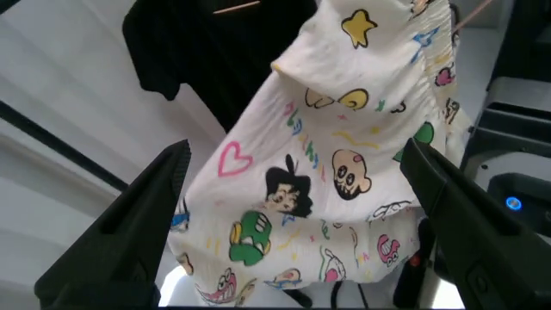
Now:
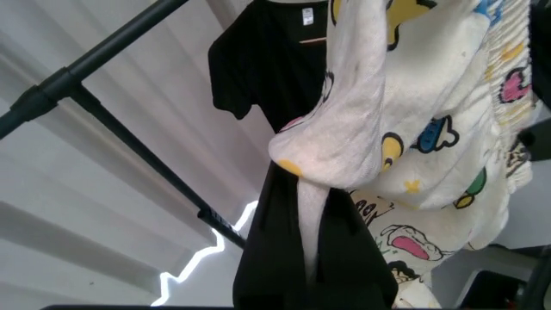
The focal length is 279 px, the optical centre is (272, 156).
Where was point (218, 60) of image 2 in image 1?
[132, 38]
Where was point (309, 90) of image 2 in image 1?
[236, 62]
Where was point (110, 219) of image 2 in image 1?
[41, 233]
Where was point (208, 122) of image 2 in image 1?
[142, 114]
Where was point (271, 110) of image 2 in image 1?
[202, 89]
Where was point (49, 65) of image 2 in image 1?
out of view
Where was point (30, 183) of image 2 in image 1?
out of view
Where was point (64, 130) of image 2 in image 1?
out of view
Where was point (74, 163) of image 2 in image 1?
out of view
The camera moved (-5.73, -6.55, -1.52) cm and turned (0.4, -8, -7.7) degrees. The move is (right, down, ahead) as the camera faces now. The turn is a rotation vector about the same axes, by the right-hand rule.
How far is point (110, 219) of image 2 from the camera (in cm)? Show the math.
Same point in image 1: (41, 233)
Lens distortion: small
Without the rotation = (41, 233) rotated by (-0.4, 8, 7.7) degrees = (93, 201)
Shift in y = 201 − 219 = -18 px
Pixels from centre = 201 − 156 = 45 px
Depth = (focal length × move down − pixels from centre × move ahead) ÷ shift = (279 × (-6.55) − 45 × (-1.52)) ÷ (-18) = (-1827.45 − (-68.4)) ÷ (-18) = -1759.05 ÷ (-18) = 97.7 cm
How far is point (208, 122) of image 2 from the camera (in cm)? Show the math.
Same point in image 1: (142, 114)
Lens distortion: small
Without the rotation = (142, 114) rotated by (-0.4, 8, 7.7) degrees = (193, 104)
Shift in y = 104 − 122 = -18 px
Pixels from centre = 104 − 156 = -52 px
Depth = (focal length × move down − pixels from centre × move ahead) ÷ shift = (279 × (-6.55) − (-52) × (-1.52)) ÷ (-18) = (-1827.45 − 79.04) ÷ (-18) = -1906.49 ÷ (-18) = 105.9 cm
